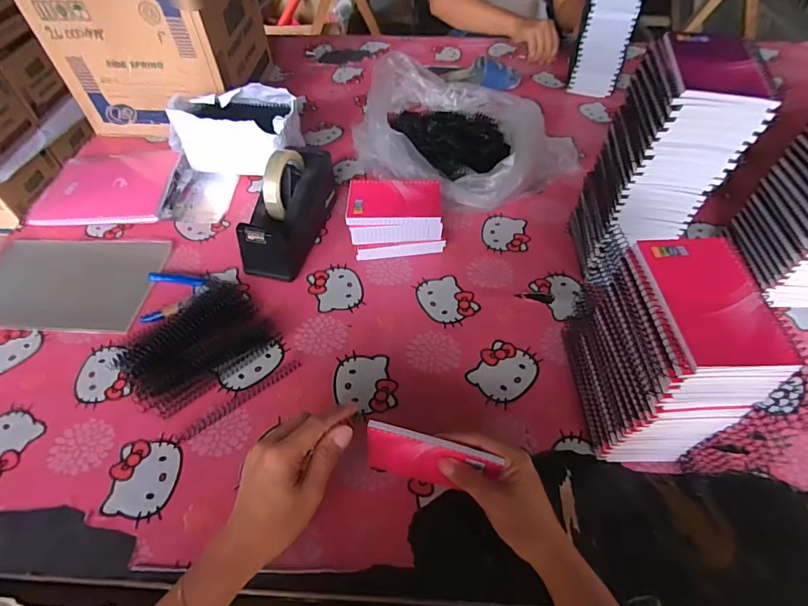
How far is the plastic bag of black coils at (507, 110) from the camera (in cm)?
75.2
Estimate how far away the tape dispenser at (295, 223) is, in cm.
63.1
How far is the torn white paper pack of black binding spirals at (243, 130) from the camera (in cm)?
74.2
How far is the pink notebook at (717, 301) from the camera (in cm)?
35.1
